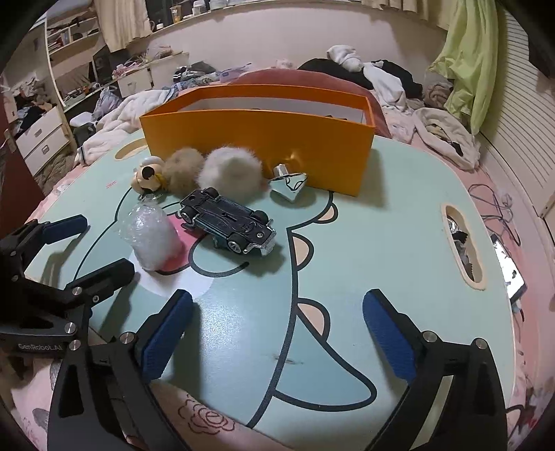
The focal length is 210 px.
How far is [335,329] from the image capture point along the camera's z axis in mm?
106

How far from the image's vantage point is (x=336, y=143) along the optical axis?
0.488ft

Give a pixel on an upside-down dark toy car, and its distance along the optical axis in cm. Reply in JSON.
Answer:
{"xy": [227, 220], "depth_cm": 12.8}

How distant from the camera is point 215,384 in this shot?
8.5 centimetres

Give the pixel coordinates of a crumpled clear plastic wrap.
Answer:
[151, 238]

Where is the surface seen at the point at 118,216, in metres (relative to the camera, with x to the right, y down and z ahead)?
(-0.156, -0.016, 0.169)

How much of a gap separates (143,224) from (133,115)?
910 mm

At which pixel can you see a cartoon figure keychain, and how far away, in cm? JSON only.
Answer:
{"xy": [147, 175], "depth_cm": 16.3}

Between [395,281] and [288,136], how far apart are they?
0.432 ft

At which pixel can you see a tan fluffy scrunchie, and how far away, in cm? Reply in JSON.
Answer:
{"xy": [182, 168], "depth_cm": 16.4}

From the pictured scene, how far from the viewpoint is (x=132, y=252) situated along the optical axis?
0.14 m

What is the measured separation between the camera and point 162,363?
67 millimetres

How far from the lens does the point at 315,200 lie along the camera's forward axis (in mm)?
176

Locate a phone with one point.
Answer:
(510, 269)

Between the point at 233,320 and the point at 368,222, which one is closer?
the point at 233,320

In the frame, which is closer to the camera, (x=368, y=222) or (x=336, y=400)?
(x=336, y=400)

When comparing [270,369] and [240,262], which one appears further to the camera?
[240,262]

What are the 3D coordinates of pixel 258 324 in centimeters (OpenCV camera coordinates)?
(-1.0, 5.0, 10.9)

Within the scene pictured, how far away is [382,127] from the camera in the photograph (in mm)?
300

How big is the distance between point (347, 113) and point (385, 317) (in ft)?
0.79

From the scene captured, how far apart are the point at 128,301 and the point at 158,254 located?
42mm

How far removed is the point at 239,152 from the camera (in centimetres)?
15.9

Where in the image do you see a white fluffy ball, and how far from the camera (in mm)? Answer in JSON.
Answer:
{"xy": [231, 172], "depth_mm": 156}
